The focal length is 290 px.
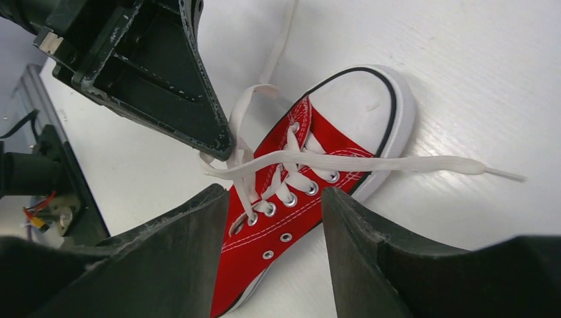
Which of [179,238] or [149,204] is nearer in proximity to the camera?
[179,238]

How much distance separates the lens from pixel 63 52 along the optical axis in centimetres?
13.4

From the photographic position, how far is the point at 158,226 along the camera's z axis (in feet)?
0.29

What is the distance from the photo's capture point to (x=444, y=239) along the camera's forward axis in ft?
0.61

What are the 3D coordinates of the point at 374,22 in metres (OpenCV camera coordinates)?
(0.078, -0.110, 0.231)

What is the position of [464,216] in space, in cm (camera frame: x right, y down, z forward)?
(12.1, 3.8, 18.3)

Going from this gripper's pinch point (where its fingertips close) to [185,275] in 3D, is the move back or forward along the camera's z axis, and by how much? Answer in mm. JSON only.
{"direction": "back", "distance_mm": 64}

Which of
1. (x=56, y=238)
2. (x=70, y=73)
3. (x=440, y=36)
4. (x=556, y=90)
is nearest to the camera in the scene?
(x=70, y=73)

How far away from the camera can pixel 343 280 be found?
102 millimetres

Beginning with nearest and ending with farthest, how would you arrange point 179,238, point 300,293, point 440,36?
point 179,238, point 440,36, point 300,293

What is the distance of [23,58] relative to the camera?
21.97 inches

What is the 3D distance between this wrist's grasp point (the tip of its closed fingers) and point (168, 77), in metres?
0.09

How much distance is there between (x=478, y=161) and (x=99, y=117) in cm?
46.5

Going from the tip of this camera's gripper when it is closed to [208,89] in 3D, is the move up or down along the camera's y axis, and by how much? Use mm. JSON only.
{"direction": "up", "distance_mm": 58}

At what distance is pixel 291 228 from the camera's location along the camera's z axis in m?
0.20

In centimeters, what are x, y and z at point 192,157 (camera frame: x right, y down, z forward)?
(-9.4, -0.1, 31.3)

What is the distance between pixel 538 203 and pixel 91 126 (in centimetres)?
51.4

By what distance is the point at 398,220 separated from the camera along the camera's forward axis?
0.20m

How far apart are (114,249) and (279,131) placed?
6.85 inches

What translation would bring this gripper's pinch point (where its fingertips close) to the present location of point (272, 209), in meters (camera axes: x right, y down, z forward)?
(-0.001, 0.016, 0.045)

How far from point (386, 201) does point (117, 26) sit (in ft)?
0.66

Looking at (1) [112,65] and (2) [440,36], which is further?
(2) [440,36]

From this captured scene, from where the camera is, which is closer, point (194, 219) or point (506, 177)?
point (194, 219)

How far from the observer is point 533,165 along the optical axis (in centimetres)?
16.9

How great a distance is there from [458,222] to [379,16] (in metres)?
0.17

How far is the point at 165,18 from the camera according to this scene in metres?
0.16

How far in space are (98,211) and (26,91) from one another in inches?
14.45
